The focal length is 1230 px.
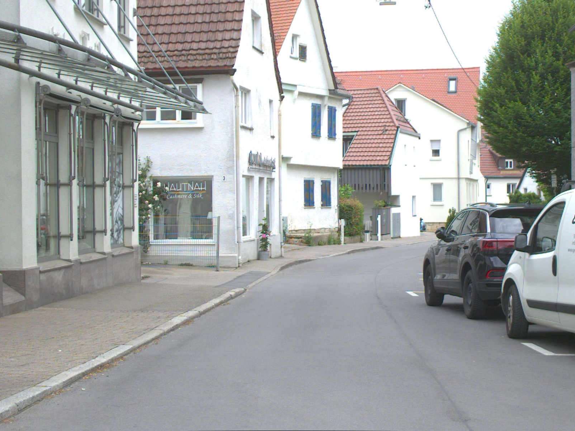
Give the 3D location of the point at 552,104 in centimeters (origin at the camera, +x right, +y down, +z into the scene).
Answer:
(964, -402, 4474)

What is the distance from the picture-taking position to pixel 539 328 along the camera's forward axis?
44.9ft

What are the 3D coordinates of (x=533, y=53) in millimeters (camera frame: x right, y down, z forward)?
(9120, -5975, 45683)

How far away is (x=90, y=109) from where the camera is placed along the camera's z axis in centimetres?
2017

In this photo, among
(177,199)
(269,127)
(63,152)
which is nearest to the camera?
(63,152)

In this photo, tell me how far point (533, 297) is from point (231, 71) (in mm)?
18153

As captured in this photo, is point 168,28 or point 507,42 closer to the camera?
point 168,28

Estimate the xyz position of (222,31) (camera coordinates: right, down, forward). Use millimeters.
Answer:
(-1679, -4712, 31762)

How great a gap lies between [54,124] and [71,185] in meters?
0.99

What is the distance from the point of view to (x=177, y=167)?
31.2 meters

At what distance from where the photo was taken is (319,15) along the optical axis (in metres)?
47.2

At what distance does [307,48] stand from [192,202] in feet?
52.8

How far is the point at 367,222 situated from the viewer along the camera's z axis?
55183mm

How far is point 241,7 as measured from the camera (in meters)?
32.2

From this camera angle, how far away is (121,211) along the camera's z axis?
2232cm

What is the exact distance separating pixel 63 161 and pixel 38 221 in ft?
7.48

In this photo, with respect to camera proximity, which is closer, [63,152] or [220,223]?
[63,152]

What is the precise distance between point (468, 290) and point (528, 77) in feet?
97.7

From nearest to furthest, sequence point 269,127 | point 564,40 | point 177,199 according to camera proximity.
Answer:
1. point 177,199
2. point 269,127
3. point 564,40

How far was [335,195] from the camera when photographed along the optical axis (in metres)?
50.3

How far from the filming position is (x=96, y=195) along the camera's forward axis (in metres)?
21.7

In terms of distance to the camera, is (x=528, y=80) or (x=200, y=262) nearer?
(x=200, y=262)

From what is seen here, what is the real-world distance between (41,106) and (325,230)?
32.6m
